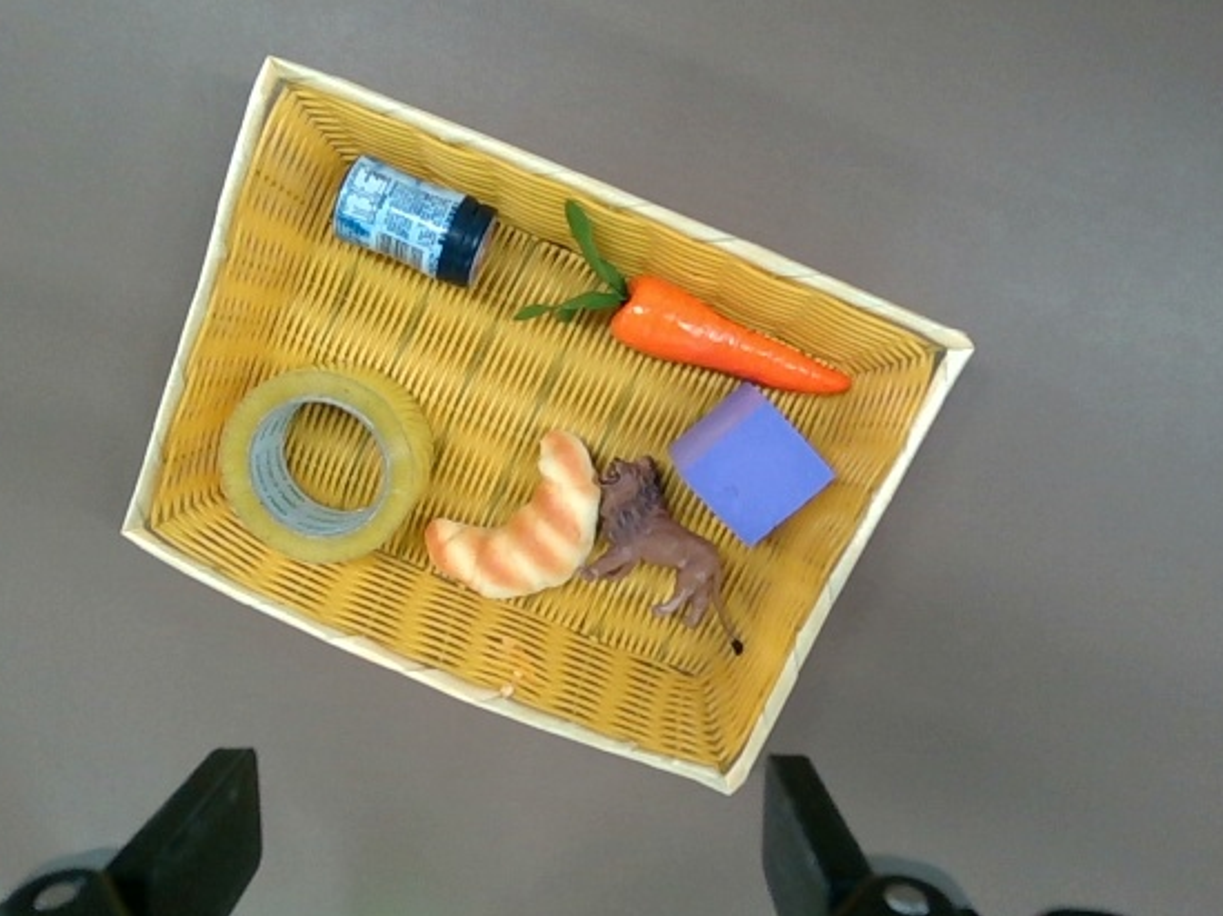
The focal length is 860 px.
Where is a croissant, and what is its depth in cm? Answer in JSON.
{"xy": [530, 556], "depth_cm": 50.4}
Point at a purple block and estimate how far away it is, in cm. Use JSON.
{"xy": [741, 459], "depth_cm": 46.6}
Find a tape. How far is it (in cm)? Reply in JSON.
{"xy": [307, 530], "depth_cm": 49.9}
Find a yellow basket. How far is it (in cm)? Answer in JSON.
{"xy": [574, 659], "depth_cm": 52.9}
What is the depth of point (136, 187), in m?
0.512
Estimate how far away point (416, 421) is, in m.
0.504
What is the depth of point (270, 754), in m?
0.585
